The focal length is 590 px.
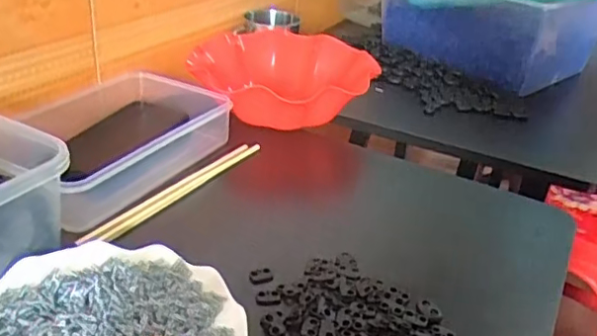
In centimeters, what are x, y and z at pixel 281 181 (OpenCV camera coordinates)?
(-2.1, 1.6, 71.5)

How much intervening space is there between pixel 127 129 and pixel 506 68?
0.529m

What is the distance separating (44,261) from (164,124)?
31.0 centimetres

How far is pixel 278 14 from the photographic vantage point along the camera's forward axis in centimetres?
88.3

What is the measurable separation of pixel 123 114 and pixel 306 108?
22.1 centimetres

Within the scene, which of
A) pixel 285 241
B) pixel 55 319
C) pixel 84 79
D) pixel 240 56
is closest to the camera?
pixel 55 319

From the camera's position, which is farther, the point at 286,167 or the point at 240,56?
the point at 240,56

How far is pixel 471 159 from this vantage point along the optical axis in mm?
697

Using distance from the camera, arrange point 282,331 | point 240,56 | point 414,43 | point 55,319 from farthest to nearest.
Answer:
point 414,43
point 240,56
point 282,331
point 55,319

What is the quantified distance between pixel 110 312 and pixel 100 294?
0.017 metres

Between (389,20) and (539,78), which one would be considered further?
(389,20)

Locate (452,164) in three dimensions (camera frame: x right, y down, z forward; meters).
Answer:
(0.187, -0.004, 0.714)

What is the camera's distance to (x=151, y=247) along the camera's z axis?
43.8cm

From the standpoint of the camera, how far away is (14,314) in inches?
14.79

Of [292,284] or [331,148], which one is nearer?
[292,284]

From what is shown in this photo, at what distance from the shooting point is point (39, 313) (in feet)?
1.244

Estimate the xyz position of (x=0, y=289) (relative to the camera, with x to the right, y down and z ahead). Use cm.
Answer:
(-20.3, 8.3, 40.0)

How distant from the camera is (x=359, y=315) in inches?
16.53

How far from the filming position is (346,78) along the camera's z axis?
0.734 metres

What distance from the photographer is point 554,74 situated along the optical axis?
0.882 metres

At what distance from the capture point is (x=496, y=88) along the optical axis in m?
0.864

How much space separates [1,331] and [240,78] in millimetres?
508

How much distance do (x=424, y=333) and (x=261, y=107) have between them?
1.138 feet
